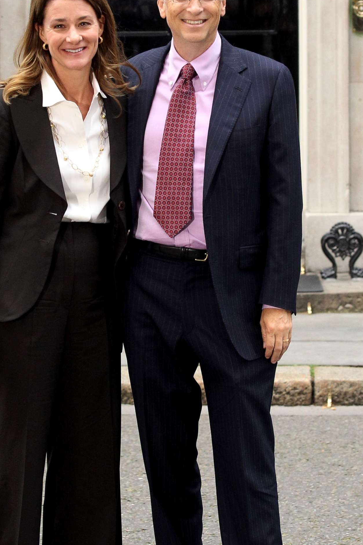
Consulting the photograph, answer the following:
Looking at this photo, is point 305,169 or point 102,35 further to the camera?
point 305,169

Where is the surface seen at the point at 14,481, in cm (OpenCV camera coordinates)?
(-50, 63, 337)

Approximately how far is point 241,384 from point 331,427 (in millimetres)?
2719

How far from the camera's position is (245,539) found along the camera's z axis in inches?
130

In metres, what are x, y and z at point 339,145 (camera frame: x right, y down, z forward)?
(1.23, -0.98, 8.76)

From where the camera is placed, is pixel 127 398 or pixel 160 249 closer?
pixel 160 249

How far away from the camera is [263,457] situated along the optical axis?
3.32m

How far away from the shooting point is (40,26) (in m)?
3.30

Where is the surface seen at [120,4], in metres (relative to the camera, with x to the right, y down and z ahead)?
(-0.49, -2.15, 9.07)

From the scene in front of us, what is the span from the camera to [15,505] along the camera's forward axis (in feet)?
11.1

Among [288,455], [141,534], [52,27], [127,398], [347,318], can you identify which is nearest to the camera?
[52,27]

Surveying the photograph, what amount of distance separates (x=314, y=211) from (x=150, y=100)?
5.58 metres

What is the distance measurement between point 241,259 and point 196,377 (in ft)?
10.7

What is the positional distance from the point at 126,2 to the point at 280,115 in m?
6.10

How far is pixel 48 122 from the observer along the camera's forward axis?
329 cm

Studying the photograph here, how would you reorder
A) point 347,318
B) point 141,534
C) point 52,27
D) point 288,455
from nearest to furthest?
point 52,27, point 141,534, point 288,455, point 347,318

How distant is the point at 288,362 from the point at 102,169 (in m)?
3.65

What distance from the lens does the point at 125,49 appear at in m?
8.93

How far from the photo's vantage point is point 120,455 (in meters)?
5.35

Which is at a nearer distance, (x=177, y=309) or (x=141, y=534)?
(x=177, y=309)

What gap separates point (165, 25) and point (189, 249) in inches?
240

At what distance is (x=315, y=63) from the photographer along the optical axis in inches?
343

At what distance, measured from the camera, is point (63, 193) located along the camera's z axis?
10.6ft
